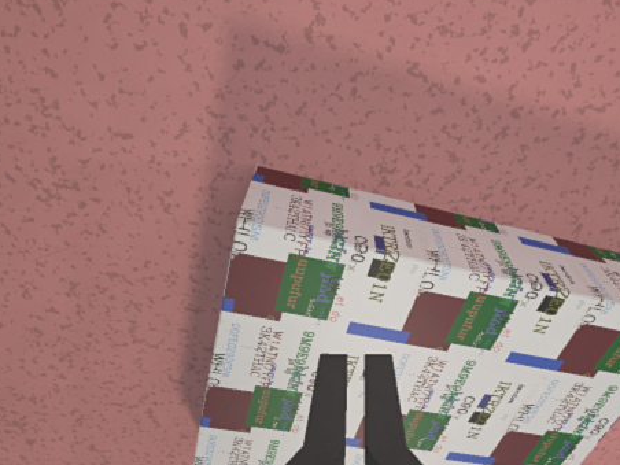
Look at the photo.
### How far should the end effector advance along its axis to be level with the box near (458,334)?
5.8 centimetres

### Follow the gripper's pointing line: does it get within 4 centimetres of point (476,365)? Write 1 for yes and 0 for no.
0

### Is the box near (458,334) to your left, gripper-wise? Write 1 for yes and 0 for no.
0

